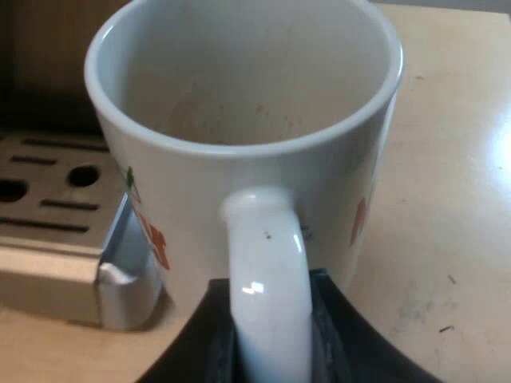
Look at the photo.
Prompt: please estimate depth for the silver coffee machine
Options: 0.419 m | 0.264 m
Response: 0.264 m

